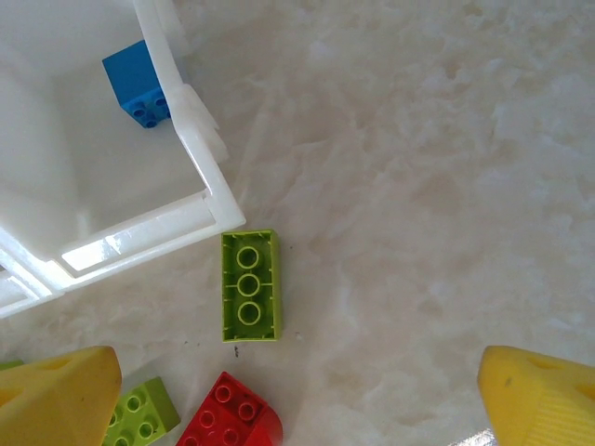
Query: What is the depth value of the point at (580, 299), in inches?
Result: 8.3
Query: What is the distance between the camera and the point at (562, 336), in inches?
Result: 8.2
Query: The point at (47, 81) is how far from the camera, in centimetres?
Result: 27.5
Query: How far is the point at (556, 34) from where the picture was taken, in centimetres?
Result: 24.1
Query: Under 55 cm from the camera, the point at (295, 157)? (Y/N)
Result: Y
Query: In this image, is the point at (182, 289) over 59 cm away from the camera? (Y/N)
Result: N
